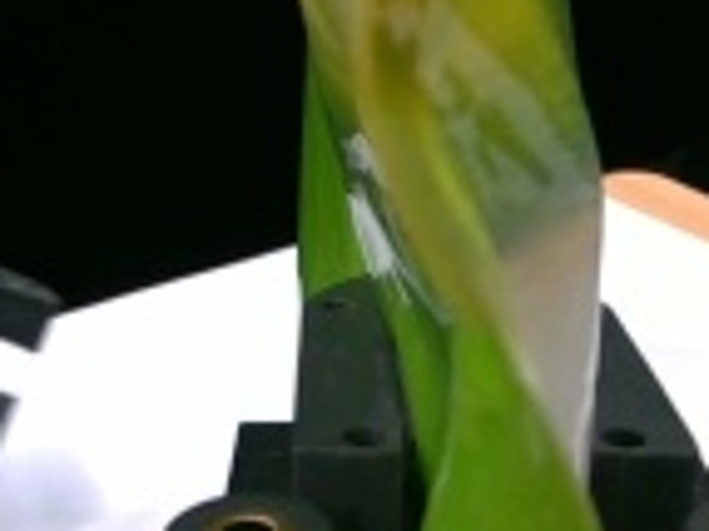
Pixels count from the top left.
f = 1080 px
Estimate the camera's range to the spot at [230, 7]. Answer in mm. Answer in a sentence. The spot at [230, 7] is at a depth of 1179 millimetres.
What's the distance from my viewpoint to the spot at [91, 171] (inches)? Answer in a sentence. Seen from the camera, the spot at [91, 171] lies at a depth of 45.9 inches.
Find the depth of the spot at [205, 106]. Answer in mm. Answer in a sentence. The estimated depth of the spot at [205, 106] from the camera is 1208 millimetres.
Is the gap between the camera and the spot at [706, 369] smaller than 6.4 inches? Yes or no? no
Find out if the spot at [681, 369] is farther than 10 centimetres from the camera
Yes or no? yes
